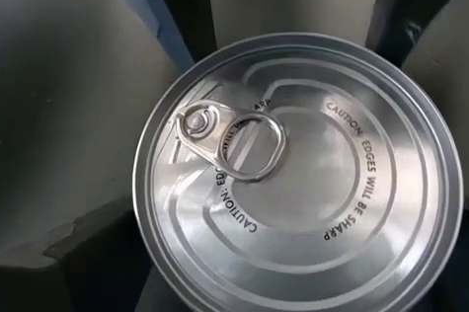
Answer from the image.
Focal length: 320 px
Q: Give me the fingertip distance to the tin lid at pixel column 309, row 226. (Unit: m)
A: Close to 0.028 m.
